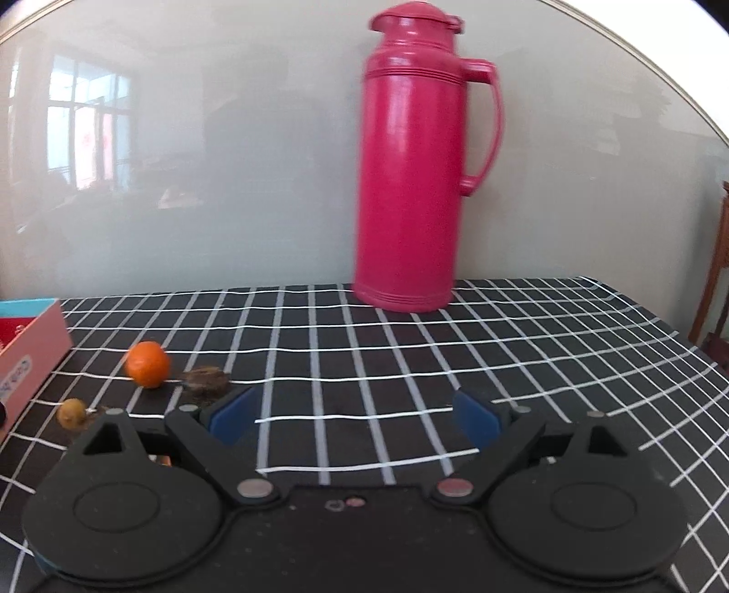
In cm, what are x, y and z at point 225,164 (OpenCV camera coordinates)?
(-18.0, -19.9, 40.9)

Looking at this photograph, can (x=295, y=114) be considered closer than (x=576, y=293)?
Yes

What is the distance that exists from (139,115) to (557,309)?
0.667 metres

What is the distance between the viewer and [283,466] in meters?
0.194

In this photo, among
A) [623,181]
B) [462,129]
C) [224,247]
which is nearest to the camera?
[462,129]

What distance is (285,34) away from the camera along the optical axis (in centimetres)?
34.2

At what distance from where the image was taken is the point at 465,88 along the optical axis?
312 millimetres

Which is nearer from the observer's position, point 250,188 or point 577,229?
point 250,188

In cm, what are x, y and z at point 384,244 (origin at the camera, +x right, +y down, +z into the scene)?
(3.1, -7.6, 38.6)

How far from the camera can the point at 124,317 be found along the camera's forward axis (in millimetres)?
351

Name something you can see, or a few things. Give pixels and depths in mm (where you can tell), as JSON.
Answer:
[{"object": "thermos", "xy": [417, 182], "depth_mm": 350}, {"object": "wrinkled fruit", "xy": [207, 379], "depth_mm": 225}, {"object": "tan fruit", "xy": [72, 412]}]

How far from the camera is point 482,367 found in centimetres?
30.2

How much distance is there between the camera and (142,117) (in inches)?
13.91

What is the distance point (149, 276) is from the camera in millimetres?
449

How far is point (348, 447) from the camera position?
0.697ft

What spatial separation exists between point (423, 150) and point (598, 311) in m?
0.356

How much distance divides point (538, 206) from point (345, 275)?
0.351 metres

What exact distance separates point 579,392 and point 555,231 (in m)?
0.375
